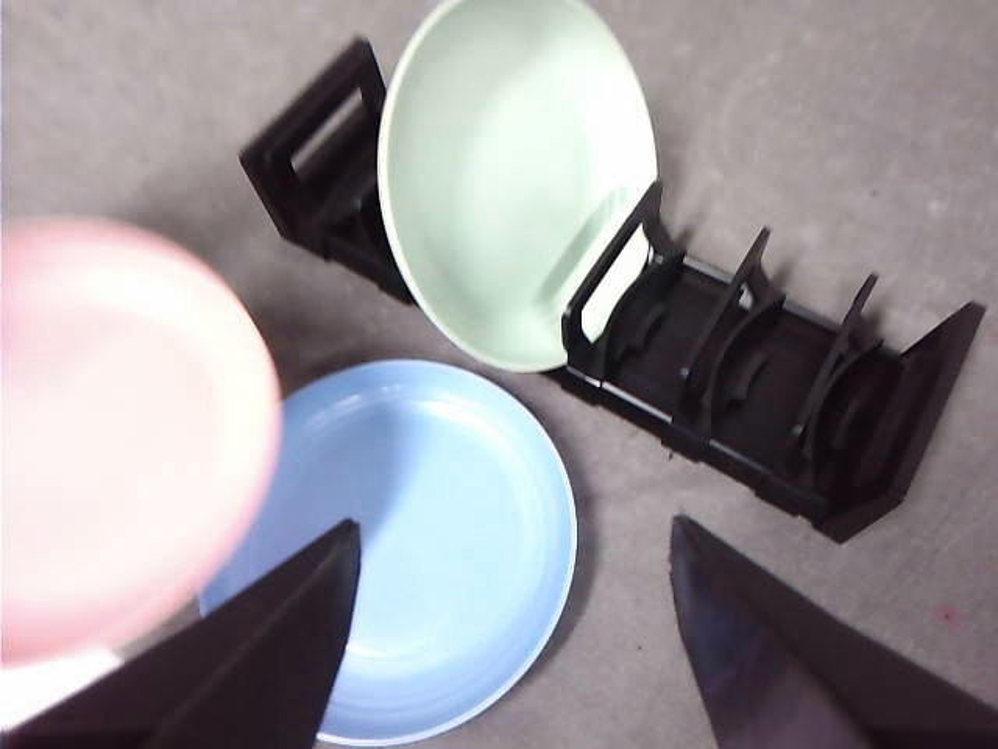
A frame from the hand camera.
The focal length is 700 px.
[request] What's the along-axis gap between the gripper tips and the pink plate at (123, 422) in cm? No need to be exact.
[reply] approx. 21 centimetres
[request] How much farther forward along the tool axis is the green plate at (515, 173) than the fingertips in cm? No need to be exact.
[reply] approx. 31 centimetres
[request] What's the spacing between the jaw tips and the blue plate at (423, 531) in cm? No need to be exact.
[reply] approx. 28 centimetres
[request] How far laterally do the gripper fingers have to travel to be aligned with the pink plate at (123, 422) in cm? No need to be exact.
[reply] 19 centimetres left
[request] If we only count the gripper's forward direction, how far is the rack at (780, 406) from the fingertips in cm? No need to be exact.
[reply] approx. 27 centimetres
[request] Which way is the rack at (780, 406) from the gripper, left or right?
[reply] right
[request] Which vertical way does the arm shift, in its camera's picture, to aim straight at the green plate at (515, 173)?
[reply] up
